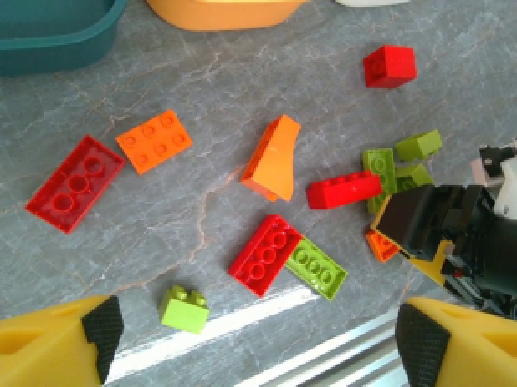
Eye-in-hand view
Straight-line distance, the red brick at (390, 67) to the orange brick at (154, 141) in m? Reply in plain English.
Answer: The distance is about 0.237 m.
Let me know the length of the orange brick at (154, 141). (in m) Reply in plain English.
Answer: Maybe 0.047 m.
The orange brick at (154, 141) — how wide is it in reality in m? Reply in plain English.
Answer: Best guess: 0.031 m.
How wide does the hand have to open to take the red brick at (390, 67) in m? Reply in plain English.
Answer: About 0.051 m across.
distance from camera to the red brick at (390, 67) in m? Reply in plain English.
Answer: Approximately 0.311 m.
